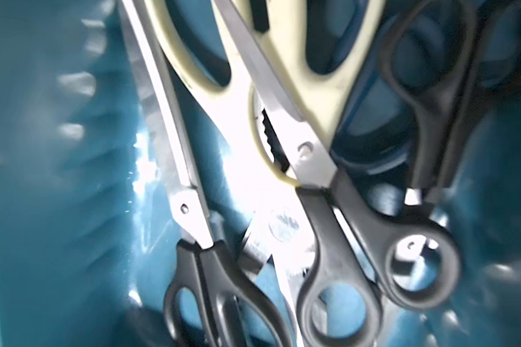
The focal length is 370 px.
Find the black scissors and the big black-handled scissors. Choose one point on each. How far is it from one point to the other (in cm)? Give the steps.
Black scissors: pixel (452, 104), depth ≈ 11.8 cm
Big black-handled scissors: pixel (210, 275), depth ≈ 15.2 cm
Gap across the image ≈ 10.0 cm
Depth gap = 15.2 − 11.8 = 3.4 cm
Straight-line distance = √(gap across the image² + depth gap²) = √(10.0² + 3.4²) = 10.6 cm
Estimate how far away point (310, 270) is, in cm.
13.8
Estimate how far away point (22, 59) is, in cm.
10.1
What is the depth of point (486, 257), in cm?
12.5
